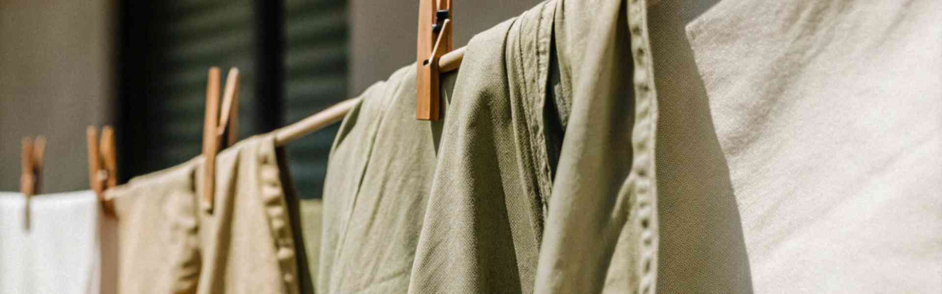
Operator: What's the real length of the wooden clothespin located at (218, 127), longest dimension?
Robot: approx. 73 millimeters
